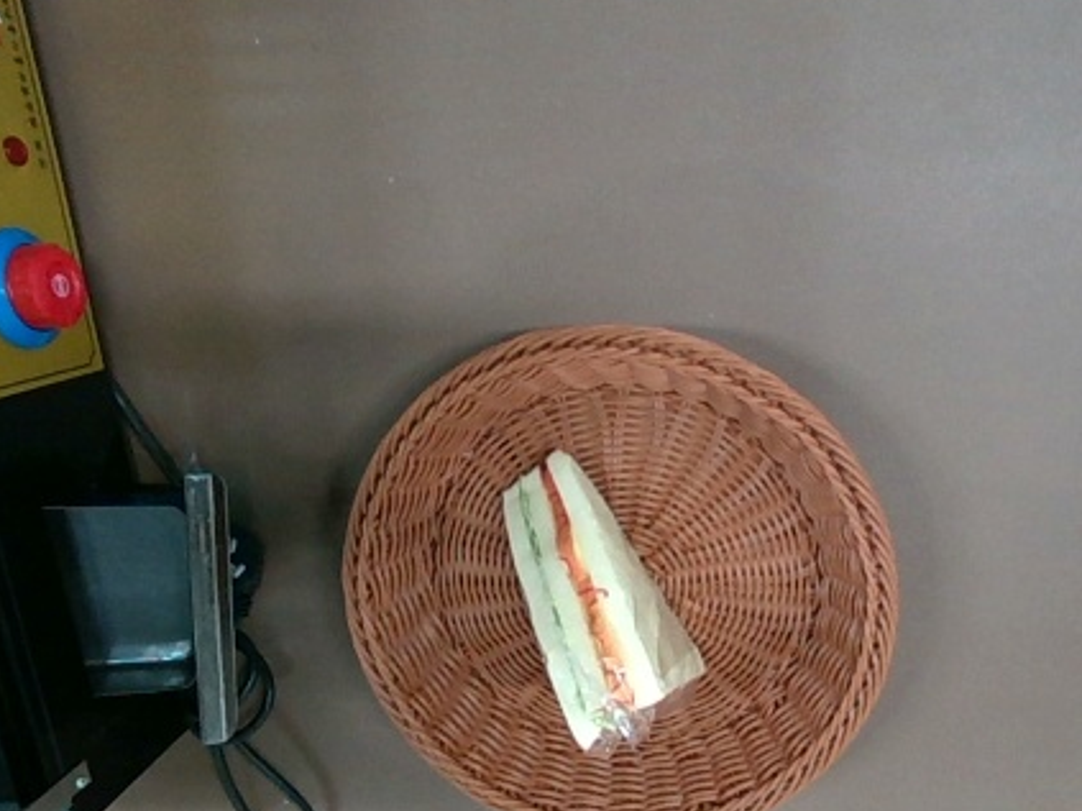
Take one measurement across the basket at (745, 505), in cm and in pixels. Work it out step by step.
True span ≈ 29.1 cm
Edges: (344, 584), (896, 584)
Span in the image = 896 - 344 = 552 px
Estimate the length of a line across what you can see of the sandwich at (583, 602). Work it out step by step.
True span ≈ 6.3 cm
Edges: (535, 633), (641, 566)
Span in the image = √((641 - 535)² + (633 - 566)²) = 125 px
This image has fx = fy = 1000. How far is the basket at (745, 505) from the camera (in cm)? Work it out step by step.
Depth = focal length · true span / span in the image = 1000 · 29.1 / 552 = 52.7 cm
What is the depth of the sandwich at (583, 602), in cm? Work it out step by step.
Depth = focal length · true span / span in the image = 1000 · 6.3 / 125 = 50.4 cm
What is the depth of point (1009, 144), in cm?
48.6
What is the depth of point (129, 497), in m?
0.53
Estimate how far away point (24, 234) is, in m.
0.50
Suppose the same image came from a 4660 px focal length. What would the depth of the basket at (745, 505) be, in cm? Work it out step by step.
Depth = focal length · true span / span in the image = 4660 · 29.1 / 552 = 245.7 cm
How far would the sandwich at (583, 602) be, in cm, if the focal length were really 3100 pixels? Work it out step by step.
Depth = focal length · true span / span in the image = 3100 · 6.3 / 125 = 156.2 cm
